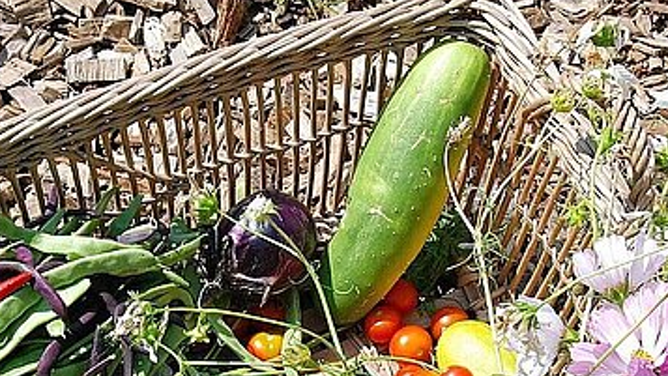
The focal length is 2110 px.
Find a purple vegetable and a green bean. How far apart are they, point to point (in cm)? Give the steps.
Purple vegetable: pixel (264, 244), depth ≈ 159.6 cm
Green bean: pixel (64, 279), depth ≈ 151.7 cm
Difference in the image plane ≈ 14.4 cm
Depth difference = 159.6 - 151.7 = 7.9 cm
Total distance = √(difference in the image plane² + depth difference²) = √(14.4² + 7.9²) = 16.4 cm
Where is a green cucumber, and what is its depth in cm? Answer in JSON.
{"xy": [405, 176], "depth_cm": 162.3}
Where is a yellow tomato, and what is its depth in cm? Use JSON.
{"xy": [476, 354], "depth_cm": 163.1}
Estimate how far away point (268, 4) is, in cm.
198.9
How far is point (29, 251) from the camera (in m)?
1.532
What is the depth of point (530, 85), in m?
1.620
